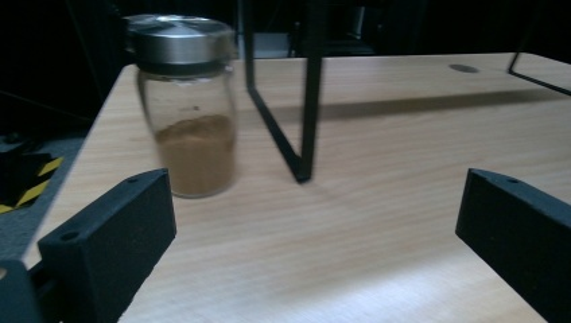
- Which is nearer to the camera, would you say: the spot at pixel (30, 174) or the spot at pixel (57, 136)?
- the spot at pixel (30, 174)
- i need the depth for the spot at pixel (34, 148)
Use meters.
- about 1.33 meters
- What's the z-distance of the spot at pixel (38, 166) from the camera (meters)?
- about 1.22 meters
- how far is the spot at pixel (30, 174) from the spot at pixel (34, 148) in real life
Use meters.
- about 0.22 meters
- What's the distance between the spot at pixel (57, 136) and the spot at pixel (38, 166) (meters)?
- about 0.26 meters
